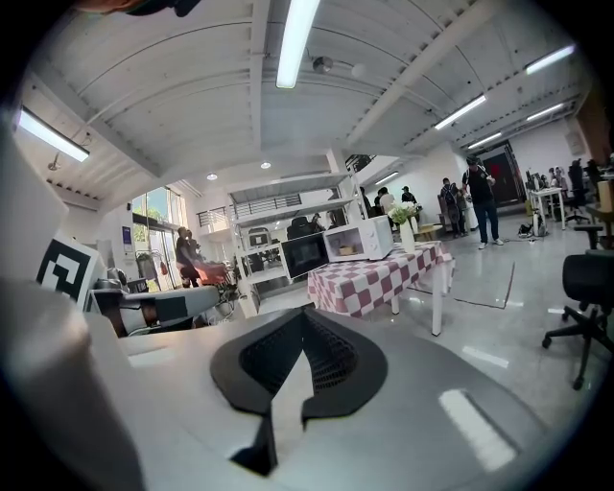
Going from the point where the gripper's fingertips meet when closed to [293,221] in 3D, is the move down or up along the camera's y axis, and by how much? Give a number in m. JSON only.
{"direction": "up", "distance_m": 0.398}

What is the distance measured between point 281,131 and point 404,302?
319.6 centimetres

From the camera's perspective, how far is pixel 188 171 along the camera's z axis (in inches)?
79.62

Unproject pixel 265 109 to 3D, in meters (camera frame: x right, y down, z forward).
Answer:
(-0.581, -1.872, 1.616)

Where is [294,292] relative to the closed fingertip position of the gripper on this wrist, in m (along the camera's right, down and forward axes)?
(-0.202, 0.862, 2.367)

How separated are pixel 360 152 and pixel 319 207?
2040 mm

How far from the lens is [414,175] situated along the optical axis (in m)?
4.067

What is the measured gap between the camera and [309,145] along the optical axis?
2.574 metres

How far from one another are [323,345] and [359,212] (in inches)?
109.83

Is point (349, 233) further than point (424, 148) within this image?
No

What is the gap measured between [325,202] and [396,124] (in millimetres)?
2570

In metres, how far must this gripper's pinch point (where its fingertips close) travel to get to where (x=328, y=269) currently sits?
0.865

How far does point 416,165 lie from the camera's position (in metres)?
3.884

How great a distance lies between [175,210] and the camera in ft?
15.456

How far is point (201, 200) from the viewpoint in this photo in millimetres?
5577

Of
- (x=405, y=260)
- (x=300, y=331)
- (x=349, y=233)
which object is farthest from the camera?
(x=349, y=233)

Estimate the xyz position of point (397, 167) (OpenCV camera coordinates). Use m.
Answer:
(3.334, -2.657, 4.424)

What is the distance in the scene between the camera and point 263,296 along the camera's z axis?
2369mm

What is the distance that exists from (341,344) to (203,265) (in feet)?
11.934

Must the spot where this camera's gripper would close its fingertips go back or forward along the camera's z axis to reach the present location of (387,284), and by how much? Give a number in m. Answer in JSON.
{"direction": "forward", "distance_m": 0.554}

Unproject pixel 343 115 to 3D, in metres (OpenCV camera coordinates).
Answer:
(0.671, -2.201, 2.042)

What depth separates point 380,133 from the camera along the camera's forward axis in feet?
8.714

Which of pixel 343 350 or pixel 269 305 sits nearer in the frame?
pixel 343 350

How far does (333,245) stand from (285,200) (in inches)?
222.36

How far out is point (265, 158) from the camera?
243.7 cm

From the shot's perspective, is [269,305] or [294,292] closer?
[269,305]

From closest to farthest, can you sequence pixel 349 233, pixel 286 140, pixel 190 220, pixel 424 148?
pixel 349 233
pixel 286 140
pixel 424 148
pixel 190 220
